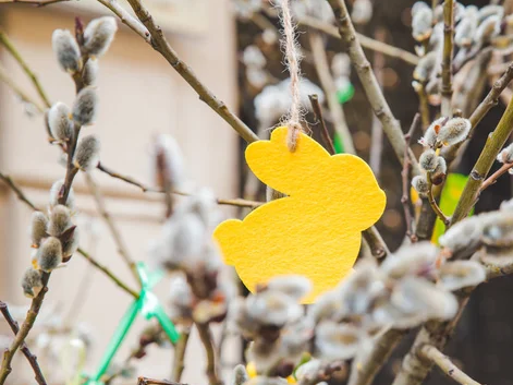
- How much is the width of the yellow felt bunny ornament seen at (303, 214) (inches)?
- Roughly 3.3 inches
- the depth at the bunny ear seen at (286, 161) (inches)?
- Roughly 20.2 inches
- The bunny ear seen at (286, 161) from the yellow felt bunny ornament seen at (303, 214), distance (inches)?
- Roughly 1.2 inches
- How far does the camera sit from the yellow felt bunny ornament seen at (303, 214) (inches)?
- Roughly 19.8 inches
